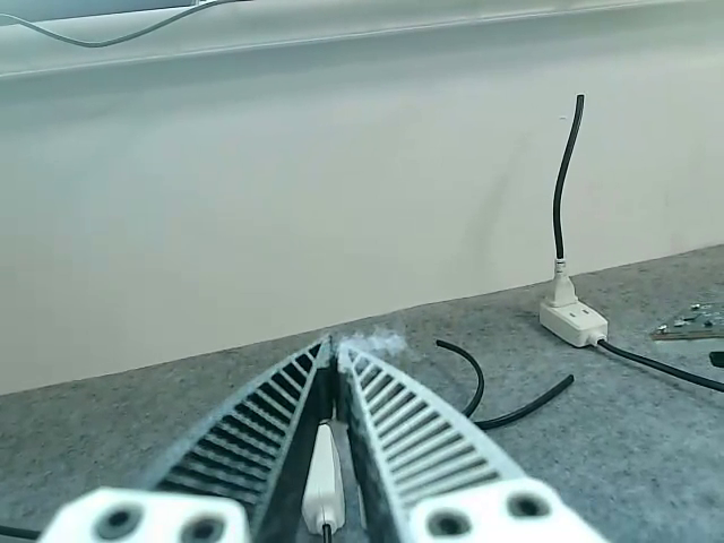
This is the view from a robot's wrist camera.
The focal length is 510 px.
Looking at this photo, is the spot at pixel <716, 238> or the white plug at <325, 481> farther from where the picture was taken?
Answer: The more distant is the spot at pixel <716, 238>.
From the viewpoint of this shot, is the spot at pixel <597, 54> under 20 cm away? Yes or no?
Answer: no
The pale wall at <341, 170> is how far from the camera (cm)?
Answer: About 44.5 cm.
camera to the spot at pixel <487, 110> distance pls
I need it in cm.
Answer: Roughly 45.7 cm from the viewpoint.
